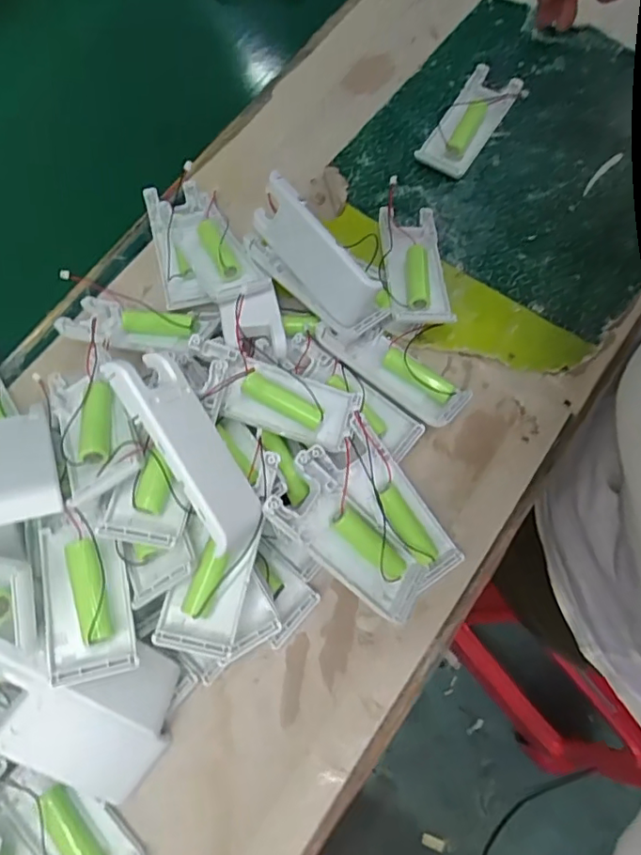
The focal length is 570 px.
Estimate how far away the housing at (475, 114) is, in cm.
43.5
